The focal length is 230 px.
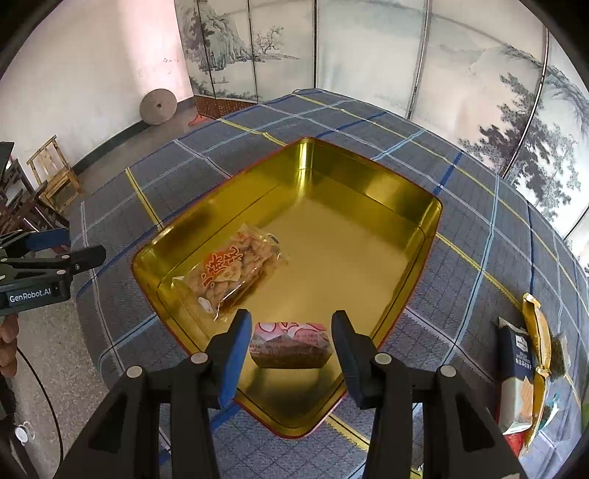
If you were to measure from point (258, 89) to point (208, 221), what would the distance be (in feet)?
4.684

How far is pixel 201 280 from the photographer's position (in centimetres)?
16.9

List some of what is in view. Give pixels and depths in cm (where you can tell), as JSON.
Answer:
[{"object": "painted folding screen", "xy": [368, 55]}, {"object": "pink-and-white snack packet", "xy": [291, 343], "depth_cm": 13.0}, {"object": "gold tin", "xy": [368, 206], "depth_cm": 24.1}]

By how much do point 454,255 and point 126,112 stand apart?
10.089ft

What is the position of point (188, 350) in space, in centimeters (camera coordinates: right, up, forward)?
(-6.0, -5.6, 11.5)

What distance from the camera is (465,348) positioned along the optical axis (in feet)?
0.485

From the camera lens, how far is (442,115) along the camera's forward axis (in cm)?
63.9

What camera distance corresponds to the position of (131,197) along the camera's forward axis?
268 mm

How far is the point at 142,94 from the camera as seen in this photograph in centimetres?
171.5

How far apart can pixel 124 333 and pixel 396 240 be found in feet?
0.920

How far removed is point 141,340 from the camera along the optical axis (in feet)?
0.511

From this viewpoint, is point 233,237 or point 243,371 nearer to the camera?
point 243,371

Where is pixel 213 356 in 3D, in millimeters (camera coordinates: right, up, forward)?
(-28, -38, 75)

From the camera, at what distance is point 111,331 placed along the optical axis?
15.5 cm

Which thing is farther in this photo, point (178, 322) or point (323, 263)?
point (323, 263)

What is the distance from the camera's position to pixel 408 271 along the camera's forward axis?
19.5 cm

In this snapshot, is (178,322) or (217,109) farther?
(217,109)

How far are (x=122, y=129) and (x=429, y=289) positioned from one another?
3.090 m
